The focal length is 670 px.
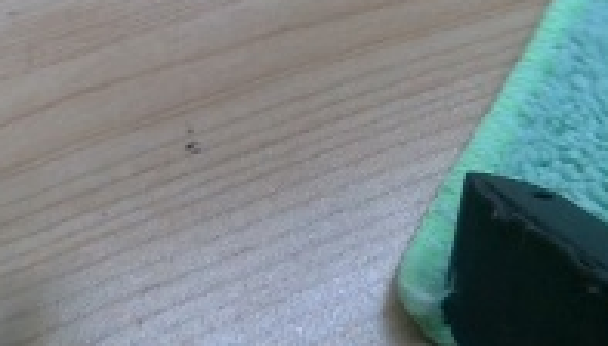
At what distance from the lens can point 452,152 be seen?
125 millimetres

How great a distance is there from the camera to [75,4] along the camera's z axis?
136 mm

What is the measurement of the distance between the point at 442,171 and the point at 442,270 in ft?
0.062

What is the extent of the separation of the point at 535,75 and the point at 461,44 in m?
0.014

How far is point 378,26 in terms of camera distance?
0.455 feet

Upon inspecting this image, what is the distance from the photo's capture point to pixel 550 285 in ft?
0.268

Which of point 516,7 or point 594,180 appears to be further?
point 516,7

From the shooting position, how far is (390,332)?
10.7 cm

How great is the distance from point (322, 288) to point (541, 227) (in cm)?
3.7

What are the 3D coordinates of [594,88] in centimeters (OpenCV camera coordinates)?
(5.1, -1.5, 13.5)

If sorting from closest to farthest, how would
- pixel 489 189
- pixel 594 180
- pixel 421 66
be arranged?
pixel 489 189 < pixel 594 180 < pixel 421 66

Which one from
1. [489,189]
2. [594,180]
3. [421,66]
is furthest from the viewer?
[421,66]

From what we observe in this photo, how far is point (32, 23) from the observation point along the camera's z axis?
0.132m

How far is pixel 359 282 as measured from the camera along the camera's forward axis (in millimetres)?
111

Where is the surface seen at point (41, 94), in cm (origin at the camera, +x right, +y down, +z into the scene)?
(-5.1, -1.6, 12.4)

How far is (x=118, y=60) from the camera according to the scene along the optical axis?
129mm

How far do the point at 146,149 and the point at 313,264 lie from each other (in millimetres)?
36

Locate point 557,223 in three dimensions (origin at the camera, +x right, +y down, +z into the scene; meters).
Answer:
(0.029, 0.006, 0.085)

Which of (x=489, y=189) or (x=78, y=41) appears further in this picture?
(x=78, y=41)

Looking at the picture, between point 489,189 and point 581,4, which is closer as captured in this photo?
point 489,189

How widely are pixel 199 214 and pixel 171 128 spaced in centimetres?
1.9

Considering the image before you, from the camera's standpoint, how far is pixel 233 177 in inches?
4.66

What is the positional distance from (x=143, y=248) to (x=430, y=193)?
0.050m
